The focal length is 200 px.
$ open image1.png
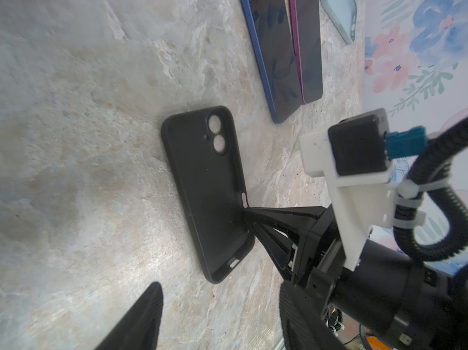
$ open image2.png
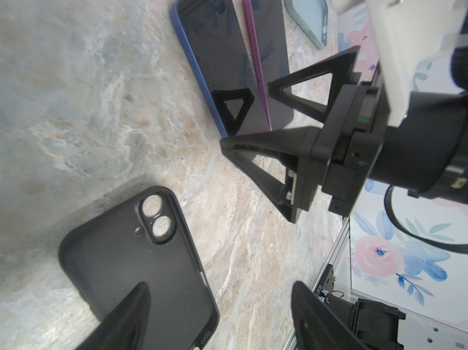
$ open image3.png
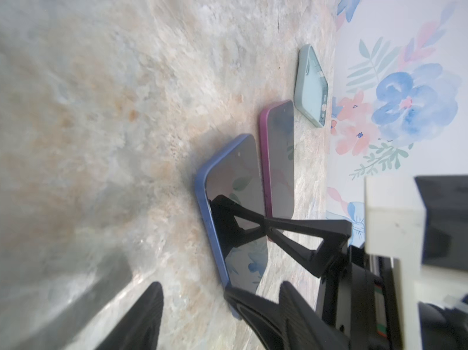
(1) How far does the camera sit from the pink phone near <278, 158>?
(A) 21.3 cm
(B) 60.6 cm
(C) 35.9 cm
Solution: A
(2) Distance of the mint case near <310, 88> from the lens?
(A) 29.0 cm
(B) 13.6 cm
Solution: A
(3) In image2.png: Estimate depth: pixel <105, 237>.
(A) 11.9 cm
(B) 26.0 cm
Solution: A
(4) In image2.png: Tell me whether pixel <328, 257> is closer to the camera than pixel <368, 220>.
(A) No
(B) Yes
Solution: B
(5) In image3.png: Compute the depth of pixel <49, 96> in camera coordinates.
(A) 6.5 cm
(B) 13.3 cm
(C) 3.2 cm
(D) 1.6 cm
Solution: A
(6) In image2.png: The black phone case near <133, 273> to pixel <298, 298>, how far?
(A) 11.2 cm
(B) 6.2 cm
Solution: A
